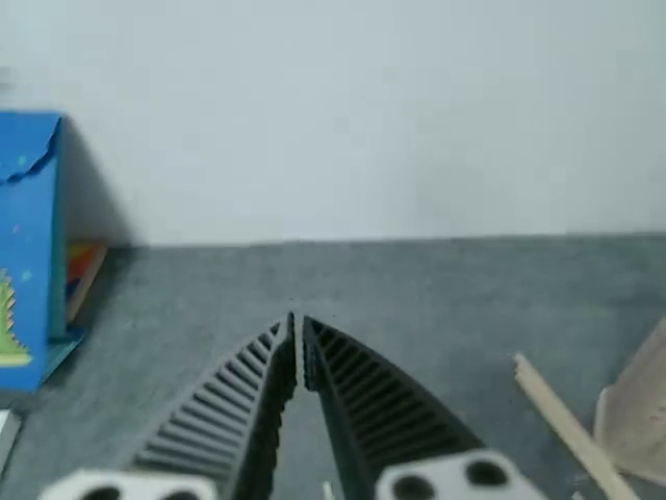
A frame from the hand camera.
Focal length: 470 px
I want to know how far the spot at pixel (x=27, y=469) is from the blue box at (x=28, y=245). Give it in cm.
19.7 cm

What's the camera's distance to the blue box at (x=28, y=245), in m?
0.436 m

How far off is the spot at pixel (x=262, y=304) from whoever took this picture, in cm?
50.6 cm

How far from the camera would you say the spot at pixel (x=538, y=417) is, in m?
0.403 m

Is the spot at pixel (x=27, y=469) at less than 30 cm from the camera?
no

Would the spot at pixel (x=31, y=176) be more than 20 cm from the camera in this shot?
yes

